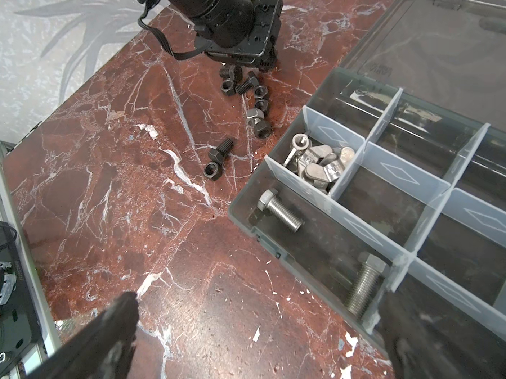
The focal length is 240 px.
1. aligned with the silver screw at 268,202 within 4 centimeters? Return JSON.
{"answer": false}
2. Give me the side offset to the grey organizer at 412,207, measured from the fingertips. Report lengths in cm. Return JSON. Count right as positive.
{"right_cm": 15.9}
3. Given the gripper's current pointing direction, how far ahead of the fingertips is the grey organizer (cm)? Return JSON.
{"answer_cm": 13.6}
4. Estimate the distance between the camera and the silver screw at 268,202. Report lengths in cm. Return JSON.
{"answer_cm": 26.3}
